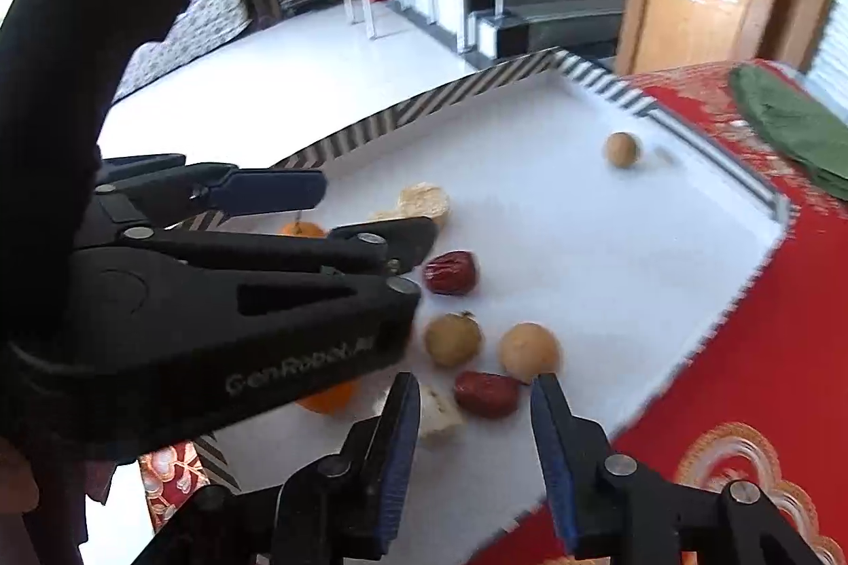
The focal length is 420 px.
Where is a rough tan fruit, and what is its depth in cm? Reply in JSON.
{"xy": [526, 348], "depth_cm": 17.2}
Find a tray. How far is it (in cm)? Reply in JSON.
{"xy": [636, 262], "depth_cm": 21.9}
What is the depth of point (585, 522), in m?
0.066
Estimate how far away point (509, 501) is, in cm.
15.5
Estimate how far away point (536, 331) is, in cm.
17.4
